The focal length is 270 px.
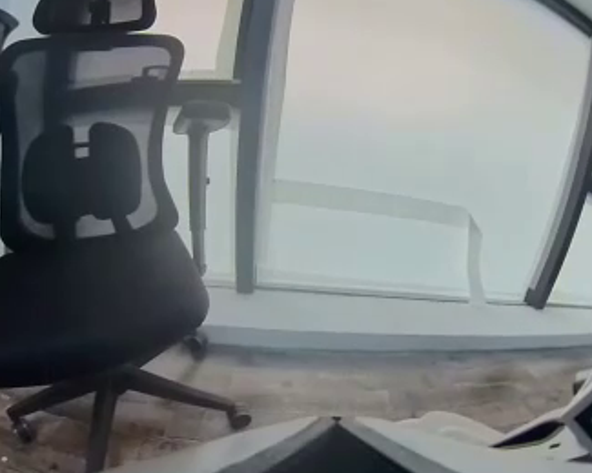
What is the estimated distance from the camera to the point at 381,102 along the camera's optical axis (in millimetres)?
1053

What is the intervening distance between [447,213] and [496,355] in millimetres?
695

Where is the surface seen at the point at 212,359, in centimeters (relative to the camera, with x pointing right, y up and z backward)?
(-30.3, -42.2, -88.9)

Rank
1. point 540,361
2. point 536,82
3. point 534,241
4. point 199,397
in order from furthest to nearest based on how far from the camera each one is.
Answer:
point 534,241 > point 536,82 > point 540,361 > point 199,397

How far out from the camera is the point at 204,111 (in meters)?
0.412

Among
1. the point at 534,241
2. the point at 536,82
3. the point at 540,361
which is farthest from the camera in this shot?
the point at 534,241

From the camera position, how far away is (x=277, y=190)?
3.834ft

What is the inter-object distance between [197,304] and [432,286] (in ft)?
3.975

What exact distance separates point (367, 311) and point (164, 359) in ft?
2.676

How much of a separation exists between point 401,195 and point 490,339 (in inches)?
30.07

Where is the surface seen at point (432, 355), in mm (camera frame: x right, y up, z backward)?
(550, -477, -952)

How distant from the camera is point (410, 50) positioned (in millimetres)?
981

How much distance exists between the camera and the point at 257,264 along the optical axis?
1.259 meters

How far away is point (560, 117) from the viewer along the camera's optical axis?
3.277ft

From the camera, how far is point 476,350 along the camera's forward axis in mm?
977

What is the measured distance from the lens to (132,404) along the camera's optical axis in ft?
2.163

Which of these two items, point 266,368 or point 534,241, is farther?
point 534,241

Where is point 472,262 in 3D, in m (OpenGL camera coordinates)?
(0.903, -0.116, -1.231)

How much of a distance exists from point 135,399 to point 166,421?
0.134 metres

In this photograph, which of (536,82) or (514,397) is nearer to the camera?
(514,397)

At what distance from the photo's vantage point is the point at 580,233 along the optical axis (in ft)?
3.744

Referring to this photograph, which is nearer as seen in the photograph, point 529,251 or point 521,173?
point 521,173

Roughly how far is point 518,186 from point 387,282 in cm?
83.9
